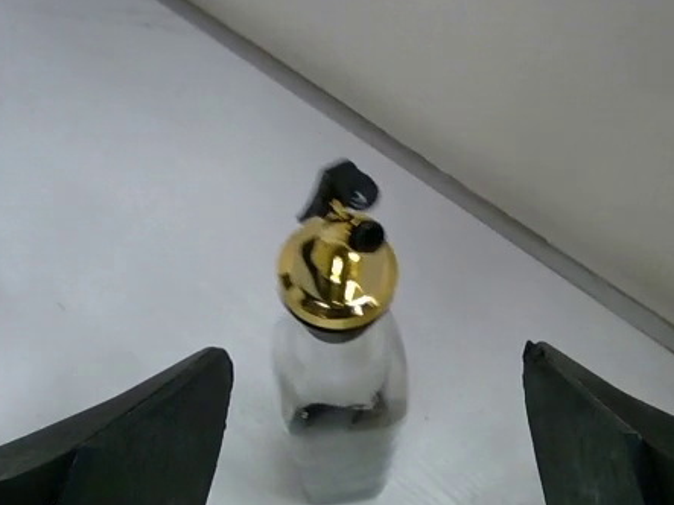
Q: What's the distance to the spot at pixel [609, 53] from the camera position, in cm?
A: 35.2
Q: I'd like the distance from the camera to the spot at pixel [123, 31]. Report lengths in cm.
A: 62.1
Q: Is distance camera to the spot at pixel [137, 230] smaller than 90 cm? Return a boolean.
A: True
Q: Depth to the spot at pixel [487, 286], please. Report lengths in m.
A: 0.465
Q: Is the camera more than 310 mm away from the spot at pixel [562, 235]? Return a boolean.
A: True
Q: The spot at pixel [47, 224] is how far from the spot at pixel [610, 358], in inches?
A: 17.7
